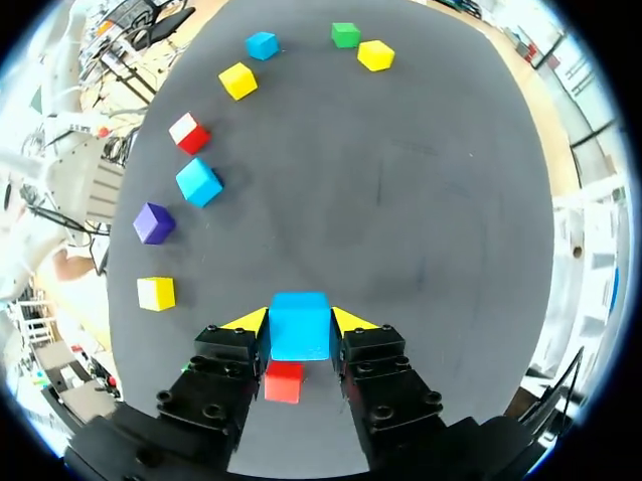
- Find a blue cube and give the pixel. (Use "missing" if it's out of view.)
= (299, 325)
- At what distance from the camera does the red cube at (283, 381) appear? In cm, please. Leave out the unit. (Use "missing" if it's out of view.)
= 14.7
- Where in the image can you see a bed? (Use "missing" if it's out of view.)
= missing
